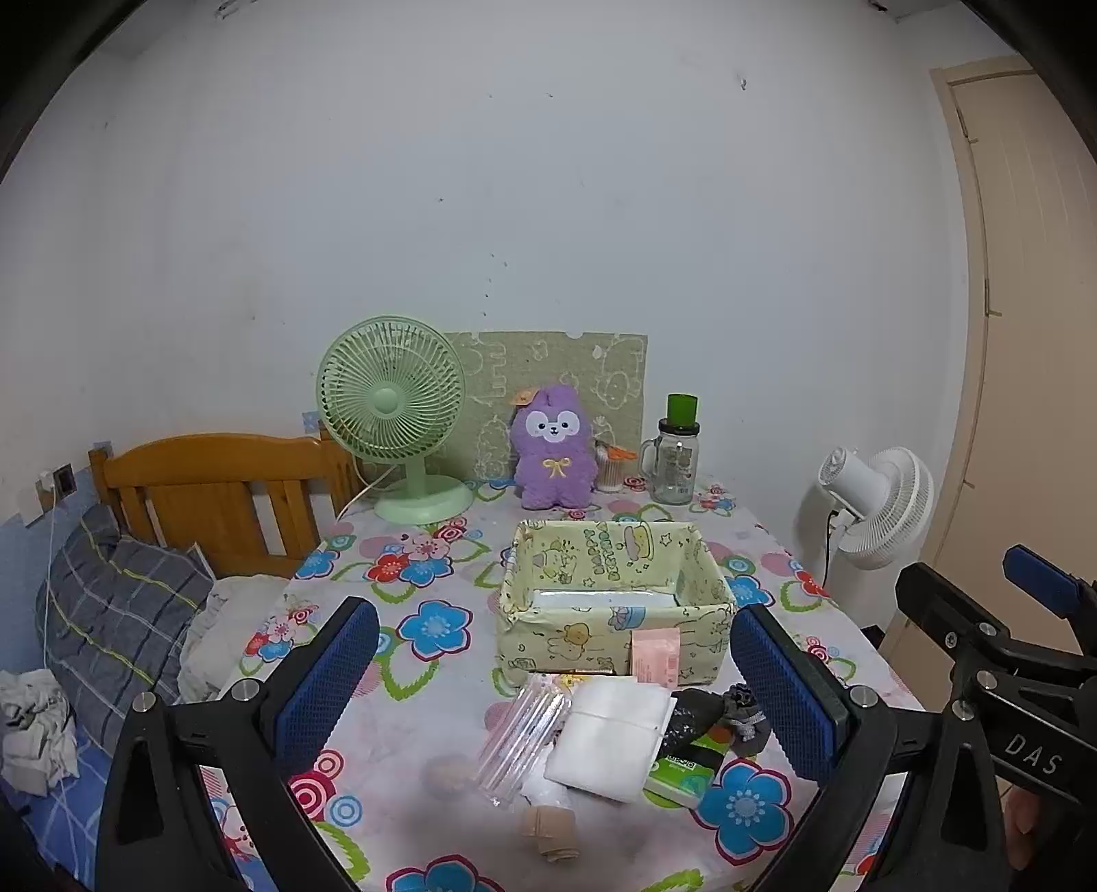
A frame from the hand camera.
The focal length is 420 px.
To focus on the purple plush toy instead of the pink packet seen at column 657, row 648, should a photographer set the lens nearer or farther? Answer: Farther
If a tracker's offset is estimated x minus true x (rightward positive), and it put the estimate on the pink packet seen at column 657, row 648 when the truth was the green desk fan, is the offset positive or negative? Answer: Positive
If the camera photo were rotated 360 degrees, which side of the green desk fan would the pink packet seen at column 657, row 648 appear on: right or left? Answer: Right
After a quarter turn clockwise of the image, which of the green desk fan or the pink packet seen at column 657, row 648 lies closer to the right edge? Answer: The green desk fan
